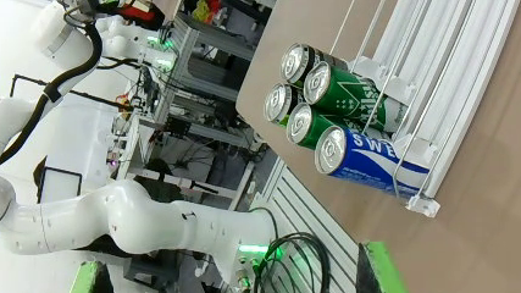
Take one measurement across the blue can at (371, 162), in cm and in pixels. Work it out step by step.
Physical span ≈ 4.9 cm
Edge pixels: (365, 184), (378, 140)
Span in the image = √((378 − 365)² + (184 − 140)²) = 46 px
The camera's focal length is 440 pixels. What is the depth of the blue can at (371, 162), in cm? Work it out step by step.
Depth = focal length × physical span / span in the image = 440 × 4.9 / 46 = 46.9 cm
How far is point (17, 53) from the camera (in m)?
3.720
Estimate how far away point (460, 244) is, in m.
0.436
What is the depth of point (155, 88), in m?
2.754
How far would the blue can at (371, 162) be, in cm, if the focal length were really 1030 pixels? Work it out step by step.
Depth = focal length × physical span / span in the image = 1030 × 4.9 / 46 = 109.7 cm
